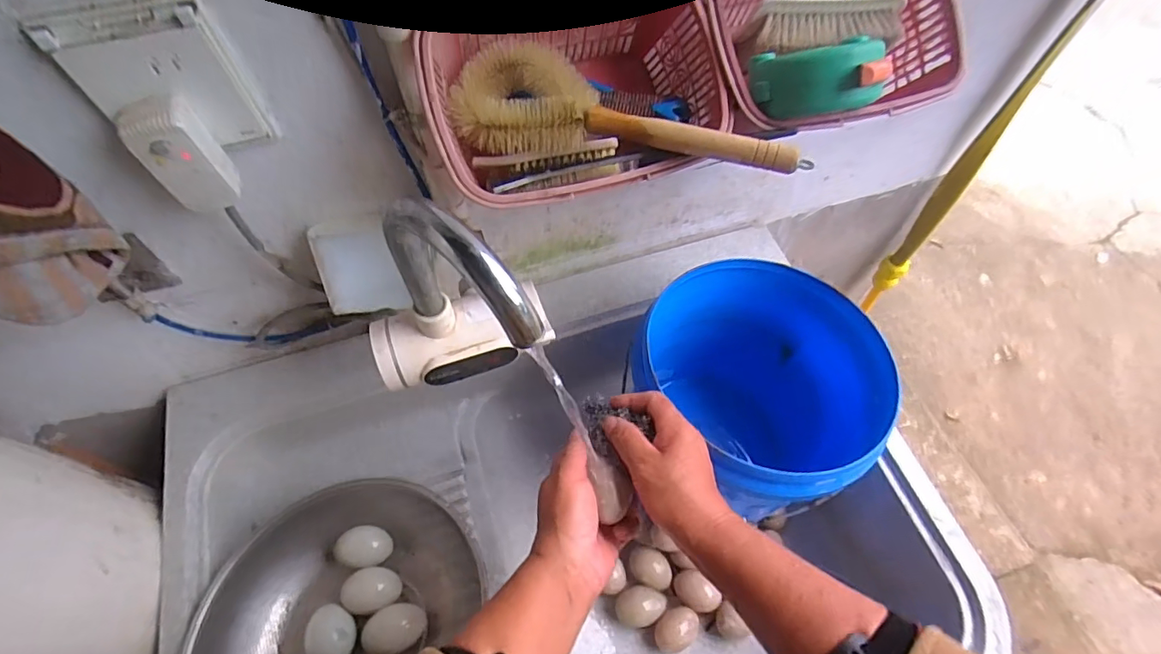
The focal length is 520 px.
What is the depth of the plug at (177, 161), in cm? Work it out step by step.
Edge pixels: (137, 101), (223, 209)
Real size across the line of sight ≈ 10.1 cm
Size in the image = √((223 − 137)² + (209 − 101)²) = 138 px
Distance from the camera = focal length × real size / size in the image = 520 × 10.1 / 138 = 38.1 cm
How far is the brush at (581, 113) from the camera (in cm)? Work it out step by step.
Edge pixels: (453, 130), (798, 149)
Real size across the line of sight ≈ 24.9 cm
Size in the image = √((798 − 453)² + (149 − 130)²) = 346 px
Distance from the camera = focal length × real size / size in the image = 520 × 24.9 / 346 = 37.4 cm
